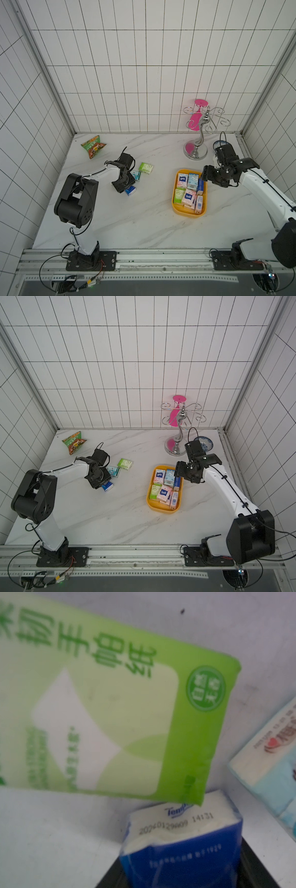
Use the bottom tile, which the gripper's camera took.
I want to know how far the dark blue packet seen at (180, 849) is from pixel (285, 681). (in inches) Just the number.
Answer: 3.2
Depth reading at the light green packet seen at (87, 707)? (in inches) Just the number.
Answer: 2.0
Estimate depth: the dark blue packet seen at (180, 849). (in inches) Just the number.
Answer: 2.4
